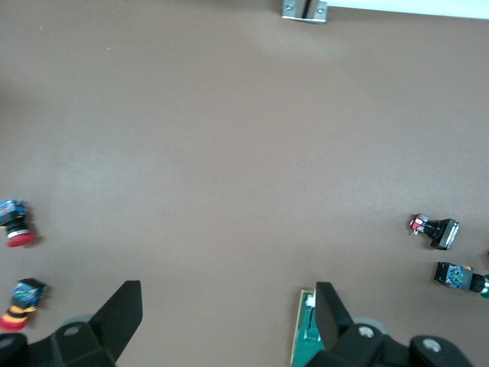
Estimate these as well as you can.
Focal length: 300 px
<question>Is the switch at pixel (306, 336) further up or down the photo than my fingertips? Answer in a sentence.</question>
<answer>In the photo, the switch at pixel (306, 336) appears further down.</answer>
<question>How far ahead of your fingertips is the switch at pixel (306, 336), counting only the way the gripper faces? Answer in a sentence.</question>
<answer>In the pointing direction, the distance still to close between the jaws and the switch at pixel (306, 336) is 27.4 centimetres.</answer>
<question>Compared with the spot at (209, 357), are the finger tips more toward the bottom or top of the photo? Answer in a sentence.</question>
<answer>The finger tips are nearer the top of the photo than the spot at (209, 357).</answer>
